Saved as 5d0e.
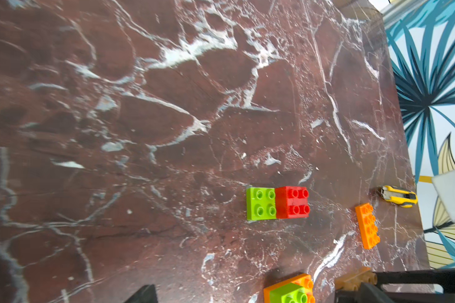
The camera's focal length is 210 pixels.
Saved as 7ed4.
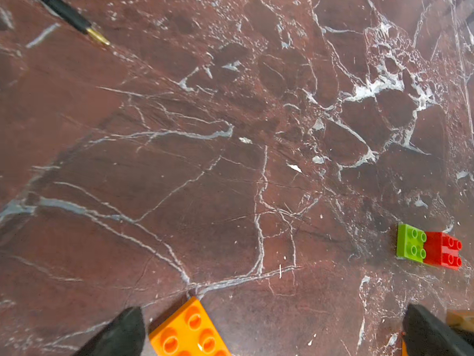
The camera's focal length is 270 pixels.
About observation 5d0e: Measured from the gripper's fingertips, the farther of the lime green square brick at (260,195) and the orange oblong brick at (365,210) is the orange oblong brick.
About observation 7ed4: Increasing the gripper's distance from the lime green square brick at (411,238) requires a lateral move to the left.
